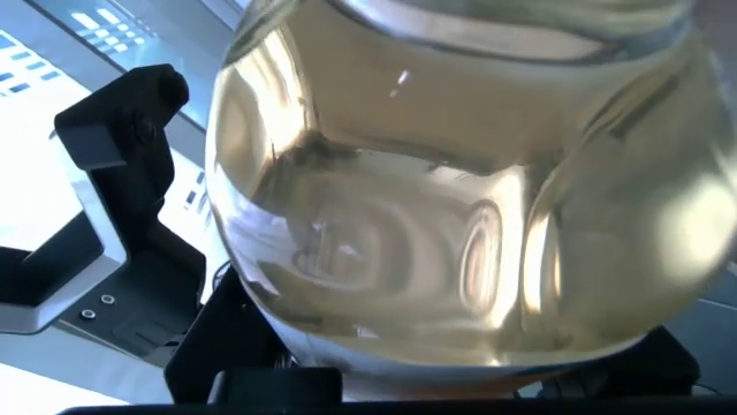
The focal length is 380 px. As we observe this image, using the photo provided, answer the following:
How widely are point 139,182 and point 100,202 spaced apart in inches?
0.81

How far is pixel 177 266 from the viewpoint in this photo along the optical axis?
0.791ft

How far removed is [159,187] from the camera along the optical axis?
8.18 inches

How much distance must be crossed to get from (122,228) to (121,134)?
0.064 meters

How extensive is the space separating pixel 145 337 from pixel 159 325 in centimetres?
1.5

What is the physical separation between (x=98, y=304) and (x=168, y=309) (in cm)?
4.0

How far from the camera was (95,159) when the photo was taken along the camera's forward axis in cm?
16.5

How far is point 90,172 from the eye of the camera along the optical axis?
0.173 meters

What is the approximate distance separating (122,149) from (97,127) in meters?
0.013

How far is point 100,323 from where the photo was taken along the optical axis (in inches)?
9.56

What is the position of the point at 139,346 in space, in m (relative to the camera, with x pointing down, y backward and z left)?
(0.101, -0.263, 0.162)

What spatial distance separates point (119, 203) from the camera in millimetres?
195

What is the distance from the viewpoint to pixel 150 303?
0.800 feet

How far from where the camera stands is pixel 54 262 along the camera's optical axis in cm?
22.6

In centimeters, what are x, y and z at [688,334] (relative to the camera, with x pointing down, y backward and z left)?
(35.3, -99.7, -87.3)

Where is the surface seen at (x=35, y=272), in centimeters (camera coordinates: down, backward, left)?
(4.2, -22.7, 20.5)

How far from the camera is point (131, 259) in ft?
0.718
